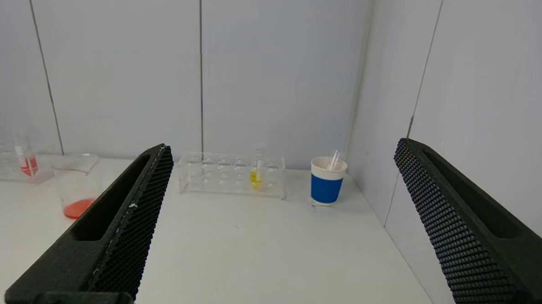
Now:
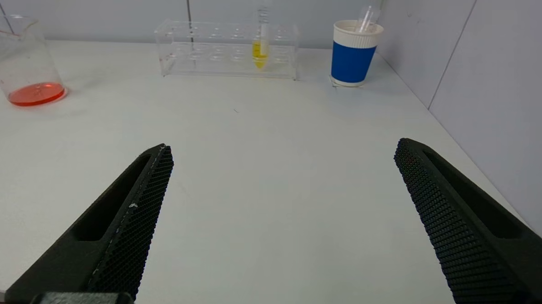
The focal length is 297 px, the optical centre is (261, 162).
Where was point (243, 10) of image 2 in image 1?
[244, 141]
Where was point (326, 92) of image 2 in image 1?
[307, 211]
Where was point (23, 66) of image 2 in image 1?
[83, 191]
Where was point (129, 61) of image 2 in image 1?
hidden
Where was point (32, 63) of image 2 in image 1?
[89, 189]
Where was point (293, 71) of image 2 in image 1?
[281, 192]
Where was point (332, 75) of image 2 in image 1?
[312, 196]
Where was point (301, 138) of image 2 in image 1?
[286, 251]
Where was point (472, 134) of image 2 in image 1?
[411, 251]
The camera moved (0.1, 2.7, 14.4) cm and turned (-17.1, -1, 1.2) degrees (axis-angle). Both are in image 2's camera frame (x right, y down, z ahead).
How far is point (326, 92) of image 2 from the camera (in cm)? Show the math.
In image 1: (307, 211)
Lens distortion: small
Corrected for the turn = (307, 211) rotated by (17.1, 1, -1.2) degrees = (312, 121)
Disparity in y = 121 - 92 = 29 px
Pixels from centre = 121 - 162 = -41 px
Depth = (focal length * move down - pixels from centre * move ahead) / disparity = (297 * 2.7 - (-41) * 14.4) / 29 = (801.9 - (-590.4)) / 29 = 1392.3 / 29 = 48.0 cm
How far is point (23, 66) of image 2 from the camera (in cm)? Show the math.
In image 1: (83, 191)
Lens distortion: small
Corrected for the turn = (83, 191) rotated by (17.1, 1, -1.2) degrees = (87, 105)
Disparity in x = 87 - 23 = 64 px
Pixels from centre = 87 - 261 = -174 px
Depth = (focal length * move right - pixels from centre * move ahead) / disparity = (297 * 0.1 - (-174) * 14.4) / 64 = (29.7 - (-2505.6)) / 64 = 2535.3 / 64 = 39.6 cm
